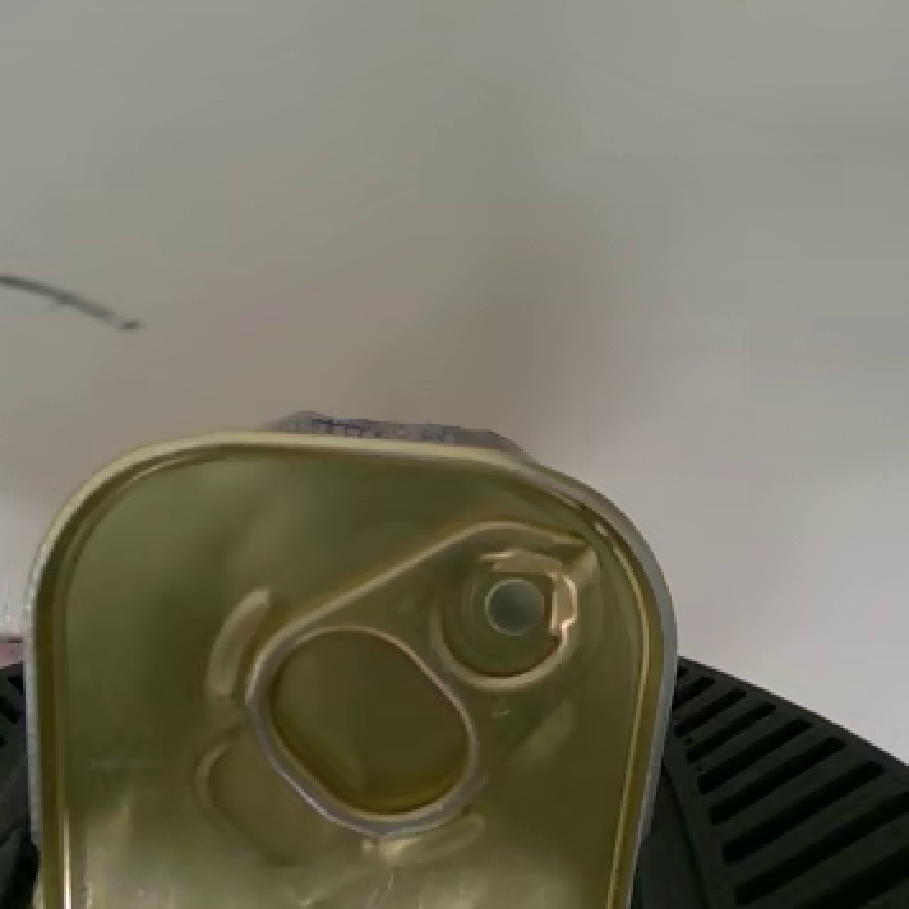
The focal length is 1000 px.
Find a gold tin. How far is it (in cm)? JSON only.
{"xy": [353, 680], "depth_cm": 9.0}
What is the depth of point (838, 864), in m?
0.081
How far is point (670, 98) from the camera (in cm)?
14.9
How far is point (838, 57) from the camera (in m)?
0.150
